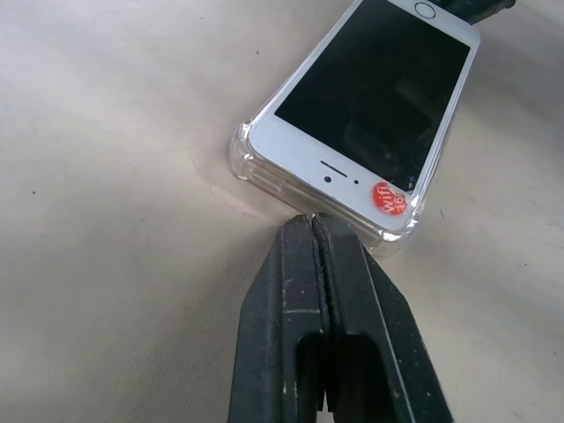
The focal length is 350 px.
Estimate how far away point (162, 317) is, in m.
0.08
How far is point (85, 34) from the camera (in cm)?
11.9
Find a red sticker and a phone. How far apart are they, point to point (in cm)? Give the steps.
Red sticker: pixel (389, 200), depth ≈ 10.3 cm
Phone: pixel (347, 138), depth ≈ 11.1 cm
Offset in the image plane ≈ 2.3 cm
Depth offset = 11.1 - 10.3 = 0.8 cm
Straight-line distance = √(offset in the image plane² + depth offset²) = √(2.3² + 0.8²) = 2.4 cm
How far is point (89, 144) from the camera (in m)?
0.10
